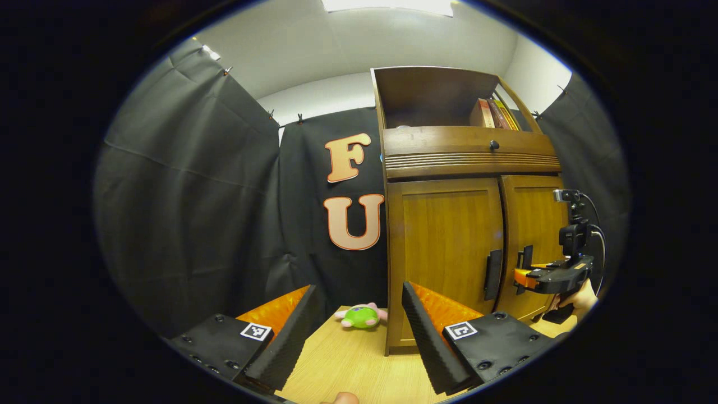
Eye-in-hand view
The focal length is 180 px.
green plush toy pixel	(360, 316)
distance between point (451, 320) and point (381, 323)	74 centimetres.
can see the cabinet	Yes.
